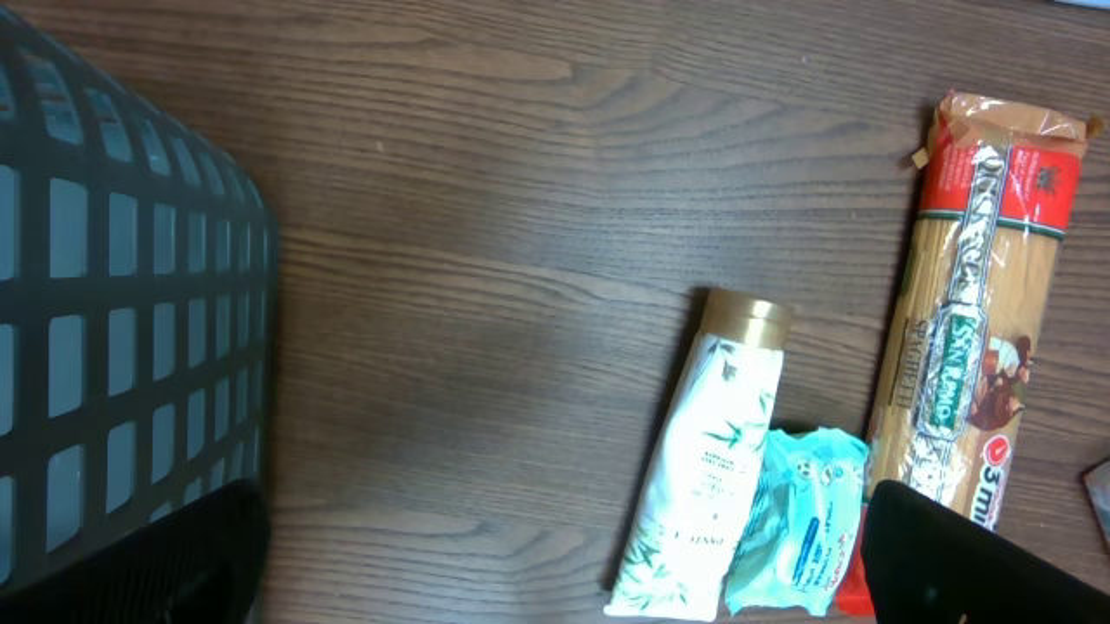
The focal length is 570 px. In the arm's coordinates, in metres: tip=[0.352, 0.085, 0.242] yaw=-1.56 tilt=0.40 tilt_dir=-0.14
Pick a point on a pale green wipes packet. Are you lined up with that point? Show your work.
Pale green wipes packet: at (791, 560)
Spot straight below the gripper: (529, 345)
Error right in the image ≈ 0.155 m
Error up in the image ≈ -0.125 m
Image right, in the arm's axes = (cos(yaw), sin(yaw)) = (cos(-1.56), sin(-1.56)) = (0.011, -1.000)
Image up, in the arm's axes = (-sin(yaw), cos(yaw)) = (1.000, 0.011)
Move = error right × image right + error up × image up = 0.155 × (0.011, -1.000) + (-0.125) × (1.000, 0.011) = (-0.123, -0.156) m
New position = tip + move = (0.352, 0.085) + (-0.123, -0.156) = (0.229, -0.071) m
Distance to move = √((-0.123)² + (-0.156)²) = 0.199 m
Lined up (within 0.02 m)? 0.199 ≥ 0.02, so no
